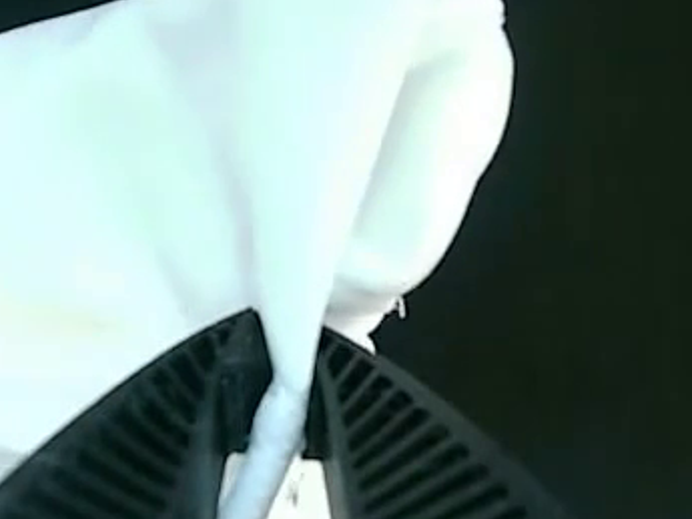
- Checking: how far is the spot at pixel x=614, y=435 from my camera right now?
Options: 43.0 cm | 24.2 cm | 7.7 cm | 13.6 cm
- 24.2 cm
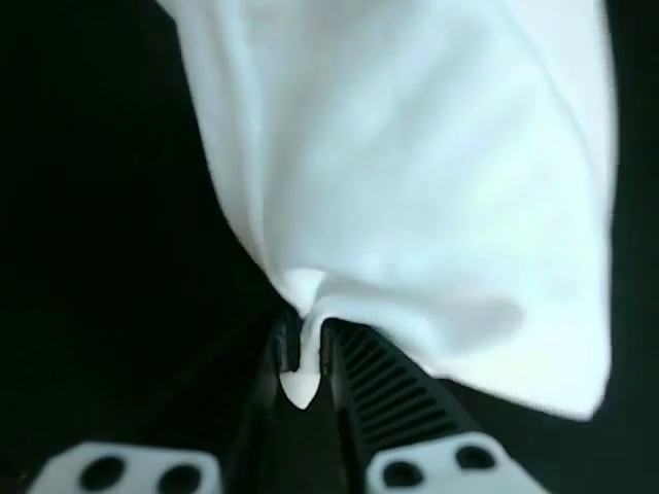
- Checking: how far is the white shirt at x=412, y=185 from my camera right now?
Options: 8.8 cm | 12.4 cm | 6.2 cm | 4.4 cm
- 12.4 cm
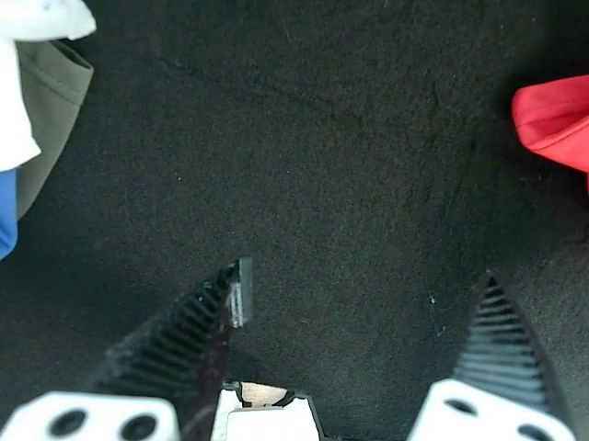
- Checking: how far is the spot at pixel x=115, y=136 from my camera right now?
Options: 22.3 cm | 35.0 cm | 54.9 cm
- 22.3 cm
